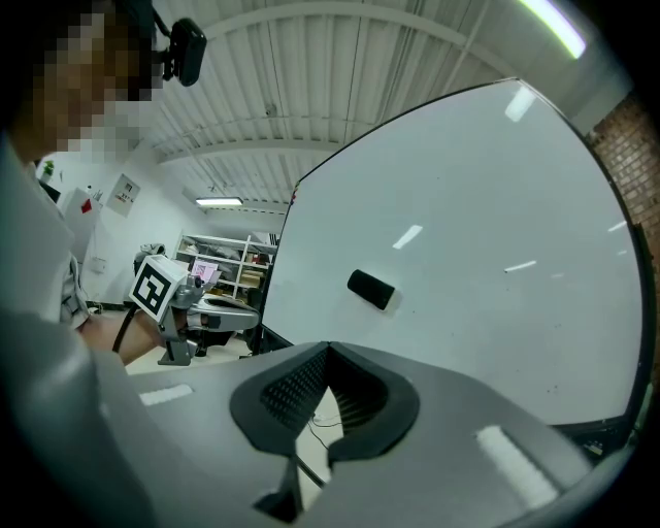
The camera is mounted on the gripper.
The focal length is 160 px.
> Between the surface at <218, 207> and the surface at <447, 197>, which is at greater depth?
The surface at <218, 207>.
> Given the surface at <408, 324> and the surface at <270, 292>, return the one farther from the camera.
The surface at <270, 292>.
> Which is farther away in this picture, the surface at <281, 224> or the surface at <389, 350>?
The surface at <281, 224>.
